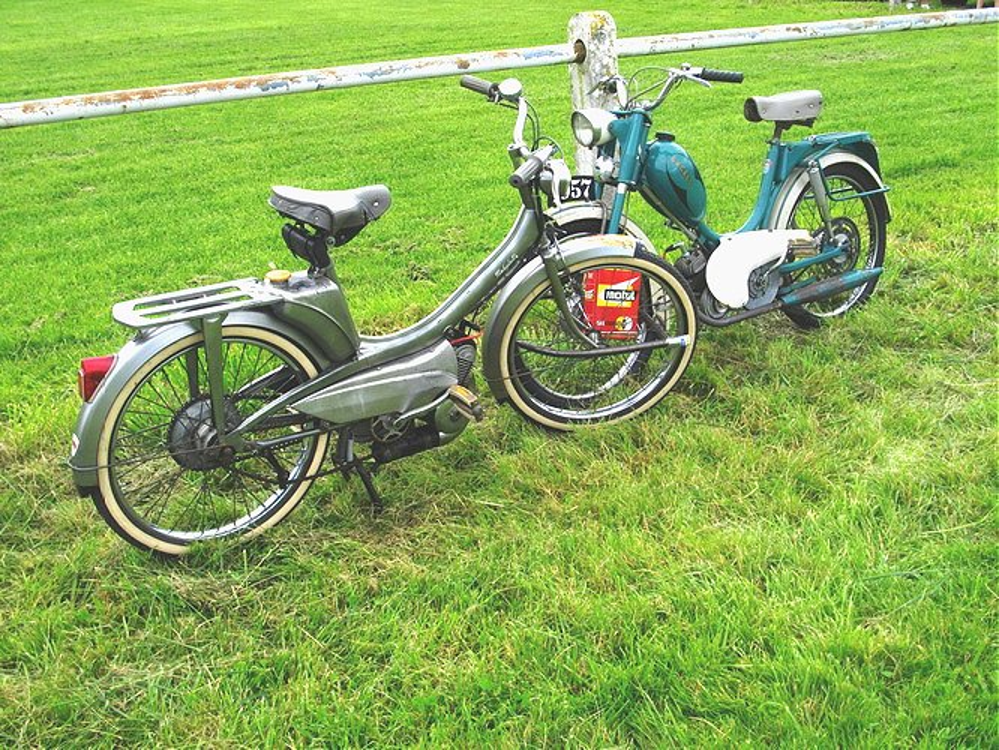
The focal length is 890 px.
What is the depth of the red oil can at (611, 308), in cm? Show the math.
Endpoints: (612, 268), (613, 339)
Real size: about 29.0 cm
Size in pixels = sqrt((613 - 612)^2 + (339 - 268)^2) = 71 px
Depth = focal length * real size / size in pixels = 890 * 29.0 / 71 = 363.5 cm
